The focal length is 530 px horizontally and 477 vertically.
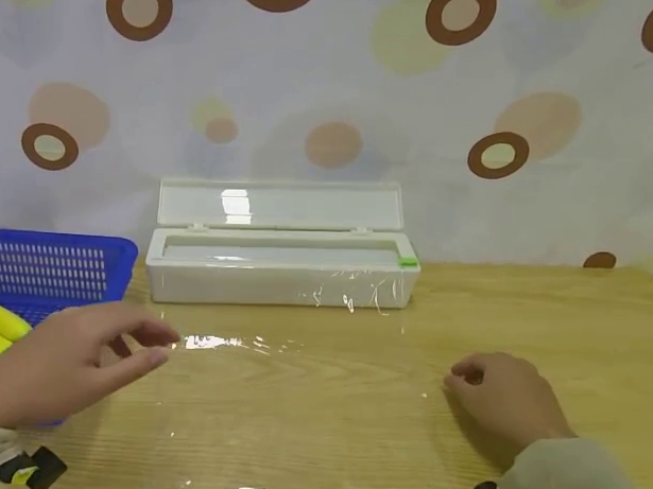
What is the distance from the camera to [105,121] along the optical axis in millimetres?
630

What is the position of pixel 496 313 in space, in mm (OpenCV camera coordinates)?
(215, 99, 730)

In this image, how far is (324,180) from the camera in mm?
745

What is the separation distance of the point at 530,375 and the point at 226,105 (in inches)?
18.52

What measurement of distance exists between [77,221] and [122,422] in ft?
1.098

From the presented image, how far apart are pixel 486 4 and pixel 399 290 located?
36.9 centimetres

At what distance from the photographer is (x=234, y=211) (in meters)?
2.088

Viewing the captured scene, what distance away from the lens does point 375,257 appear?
68.2 centimetres

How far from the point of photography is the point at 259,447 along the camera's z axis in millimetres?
519

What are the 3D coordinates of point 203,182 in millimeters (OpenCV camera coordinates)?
(-171, -97, 716)

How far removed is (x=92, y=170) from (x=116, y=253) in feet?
0.498

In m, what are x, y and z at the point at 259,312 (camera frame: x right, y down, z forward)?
(-0.087, 0.100, 0.686)

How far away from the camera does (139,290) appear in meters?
0.672

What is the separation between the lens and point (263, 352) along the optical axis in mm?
621

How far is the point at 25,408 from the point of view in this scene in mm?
308

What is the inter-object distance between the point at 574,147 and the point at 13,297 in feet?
2.430

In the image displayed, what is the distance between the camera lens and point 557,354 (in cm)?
68.2

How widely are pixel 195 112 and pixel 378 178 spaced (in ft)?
0.873
